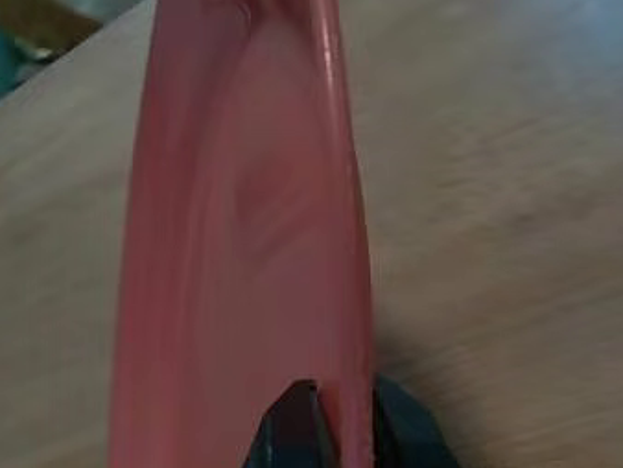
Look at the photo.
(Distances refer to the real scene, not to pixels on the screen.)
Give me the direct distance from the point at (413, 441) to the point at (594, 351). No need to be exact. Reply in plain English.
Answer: 111 mm
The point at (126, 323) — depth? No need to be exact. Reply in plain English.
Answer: It's roughly 224 mm from the lens.
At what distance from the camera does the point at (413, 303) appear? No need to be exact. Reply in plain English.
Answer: Estimated at 219 mm.
